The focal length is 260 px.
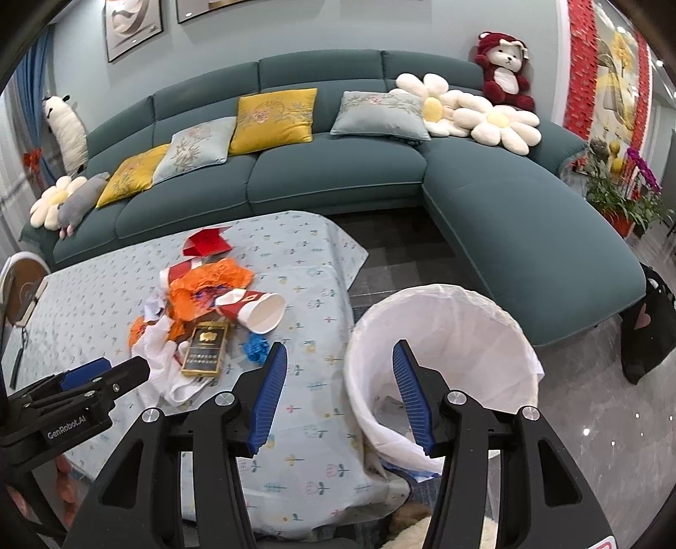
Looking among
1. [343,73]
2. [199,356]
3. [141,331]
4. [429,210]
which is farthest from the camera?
[343,73]

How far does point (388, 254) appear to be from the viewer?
3.644ft

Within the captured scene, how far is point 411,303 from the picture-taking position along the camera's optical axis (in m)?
0.36

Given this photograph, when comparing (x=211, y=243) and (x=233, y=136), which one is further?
(x=233, y=136)

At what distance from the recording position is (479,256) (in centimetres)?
60.4

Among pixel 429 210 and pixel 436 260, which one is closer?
pixel 429 210

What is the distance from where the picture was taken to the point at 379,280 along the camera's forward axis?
1.01m

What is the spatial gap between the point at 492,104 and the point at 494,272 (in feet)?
4.51

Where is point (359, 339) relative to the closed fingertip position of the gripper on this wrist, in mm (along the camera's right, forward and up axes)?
(23, 177, -29)

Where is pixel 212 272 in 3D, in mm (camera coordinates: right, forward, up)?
(-211, 399, 20)

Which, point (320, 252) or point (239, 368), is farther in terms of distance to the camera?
point (320, 252)

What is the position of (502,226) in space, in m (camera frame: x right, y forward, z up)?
(0.418, 0.571, 0.149)

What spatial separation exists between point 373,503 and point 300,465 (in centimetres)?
10.7

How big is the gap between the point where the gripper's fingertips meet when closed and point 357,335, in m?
0.18

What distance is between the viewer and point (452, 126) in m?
1.11

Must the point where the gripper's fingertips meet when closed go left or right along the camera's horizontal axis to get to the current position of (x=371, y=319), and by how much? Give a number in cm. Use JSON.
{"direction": "right", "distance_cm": 3.8}

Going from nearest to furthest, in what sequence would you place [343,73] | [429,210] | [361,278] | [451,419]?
1. [451,419]
2. [429,210]
3. [361,278]
4. [343,73]

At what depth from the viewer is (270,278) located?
429 mm

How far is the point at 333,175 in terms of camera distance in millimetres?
905

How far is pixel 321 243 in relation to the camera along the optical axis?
0.48 meters

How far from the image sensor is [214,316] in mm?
378

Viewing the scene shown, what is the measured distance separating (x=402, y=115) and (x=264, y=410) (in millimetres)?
1194

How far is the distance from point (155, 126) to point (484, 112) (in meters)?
1.93

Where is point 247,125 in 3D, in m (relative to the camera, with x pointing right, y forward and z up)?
(-0.439, 1.025, 0.755)

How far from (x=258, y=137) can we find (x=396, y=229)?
784 millimetres

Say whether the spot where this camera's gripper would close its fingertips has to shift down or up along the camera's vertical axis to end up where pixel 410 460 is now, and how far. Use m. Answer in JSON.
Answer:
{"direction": "down", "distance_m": 0.133}

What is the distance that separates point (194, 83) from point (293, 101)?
27.37 inches
